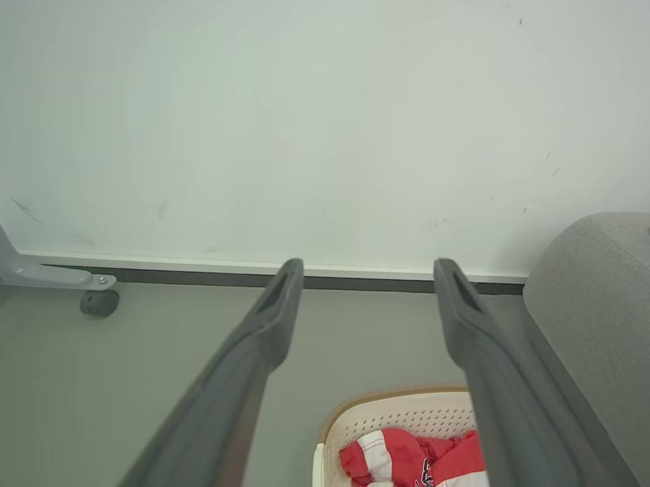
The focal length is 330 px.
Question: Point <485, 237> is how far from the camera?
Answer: 0.711 meters

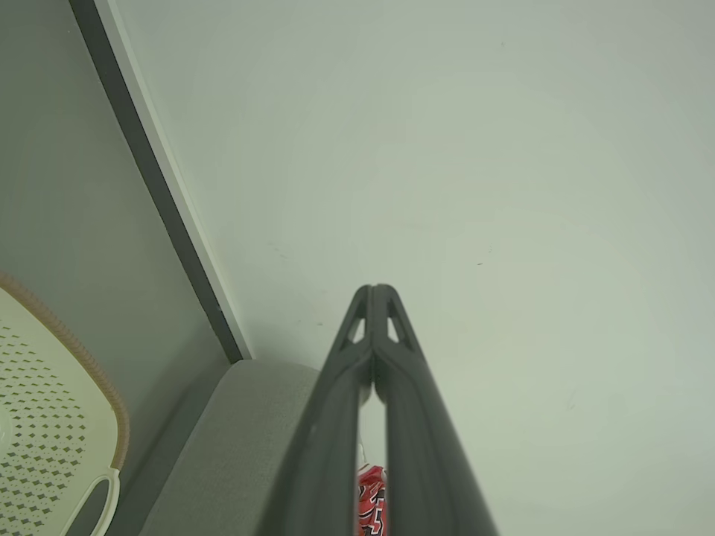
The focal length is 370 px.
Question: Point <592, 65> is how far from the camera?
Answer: 0.323 meters

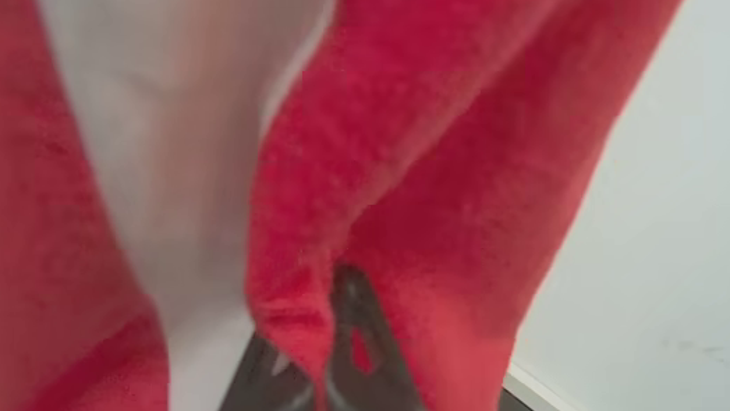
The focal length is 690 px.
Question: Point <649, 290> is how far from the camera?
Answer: 0.556 meters

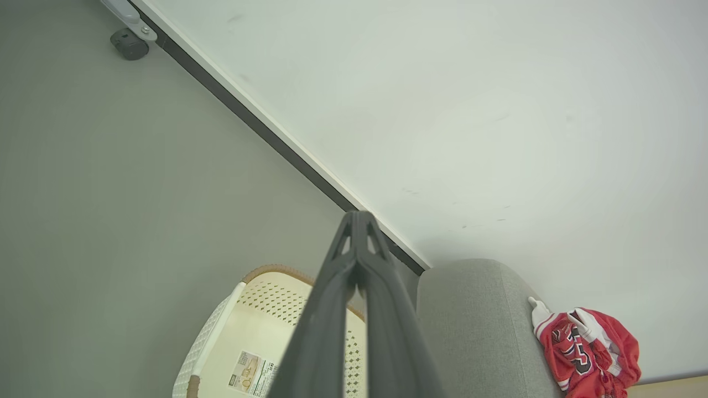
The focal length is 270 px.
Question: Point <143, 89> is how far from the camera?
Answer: 0.523 meters

